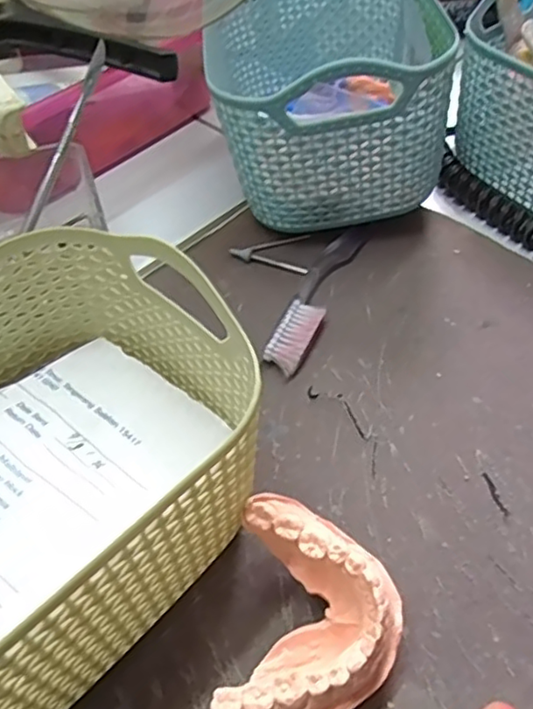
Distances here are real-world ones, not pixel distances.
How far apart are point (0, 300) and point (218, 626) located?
0.139m

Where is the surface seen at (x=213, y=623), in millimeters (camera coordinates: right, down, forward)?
(-18, 93, 221)

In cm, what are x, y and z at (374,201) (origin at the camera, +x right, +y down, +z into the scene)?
(5.4, -7.7, 31.3)

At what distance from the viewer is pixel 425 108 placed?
0.279 meters

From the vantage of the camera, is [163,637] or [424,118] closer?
[163,637]

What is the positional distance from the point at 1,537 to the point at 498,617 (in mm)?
166

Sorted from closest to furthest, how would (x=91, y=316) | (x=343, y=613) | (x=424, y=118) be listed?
1. (x=343, y=613)
2. (x=91, y=316)
3. (x=424, y=118)

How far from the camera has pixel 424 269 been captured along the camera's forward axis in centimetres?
32.3

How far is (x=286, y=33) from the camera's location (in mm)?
400

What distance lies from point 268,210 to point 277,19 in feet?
0.511

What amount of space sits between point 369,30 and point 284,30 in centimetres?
5.5

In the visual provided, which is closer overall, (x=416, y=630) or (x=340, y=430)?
(x=416, y=630)

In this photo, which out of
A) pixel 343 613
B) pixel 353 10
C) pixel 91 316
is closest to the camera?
pixel 343 613

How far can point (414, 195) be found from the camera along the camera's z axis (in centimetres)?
31.6

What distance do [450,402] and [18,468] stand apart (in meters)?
0.174

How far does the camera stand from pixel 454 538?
23.6cm

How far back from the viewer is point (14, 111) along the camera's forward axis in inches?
10.58

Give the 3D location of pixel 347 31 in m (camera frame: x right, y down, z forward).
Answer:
(0.052, -0.208, 0.400)

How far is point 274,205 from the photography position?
0.314m

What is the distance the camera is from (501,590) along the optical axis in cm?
22.4

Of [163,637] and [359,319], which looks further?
[359,319]

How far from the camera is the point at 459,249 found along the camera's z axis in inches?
13.01

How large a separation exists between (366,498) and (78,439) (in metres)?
0.111
